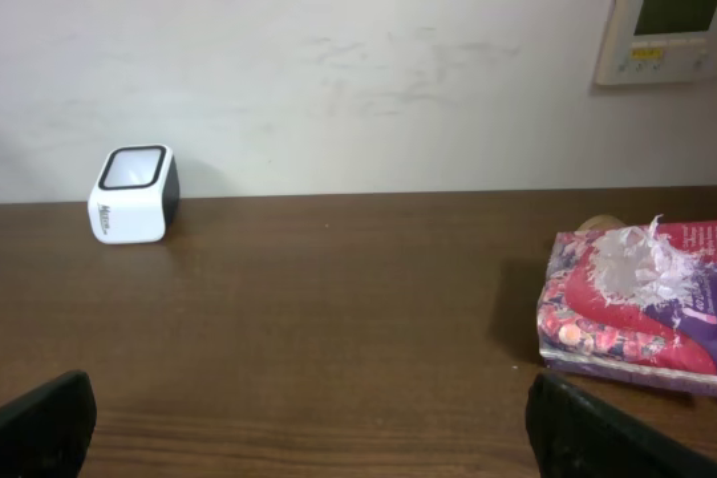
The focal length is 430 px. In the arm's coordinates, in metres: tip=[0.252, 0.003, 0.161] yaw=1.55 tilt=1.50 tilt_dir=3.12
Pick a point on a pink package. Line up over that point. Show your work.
Pink package: at (656, 340)
Where the gripper would land: below the image
Error right in the image ≈ 0.207 m
Error up in the image ≈ 0.134 m
Image right, in the arm's axes = (cos(yaw), sin(yaw)) = (cos(1.55), sin(1.55)) = (0.021, 1.000)
Image up, in the arm's axes = (-sin(yaw), cos(yaw)) = (-1.000, 0.021)
Move = error right * image right + error up * image up = 0.207 * (0.021, 1.000) + 0.134 * (-1.000, 0.021) = (-0.130, 0.210) m
Target = tip + move = (0.252, 0.003) + (-0.130, 0.210) = (0.122, 0.213) m
Length of the move = sqrt((-0.130)^2 + 0.210^2) = 0.247 m
Lined up already (within 0.02 m)? 0.247 >= 0.02, so no
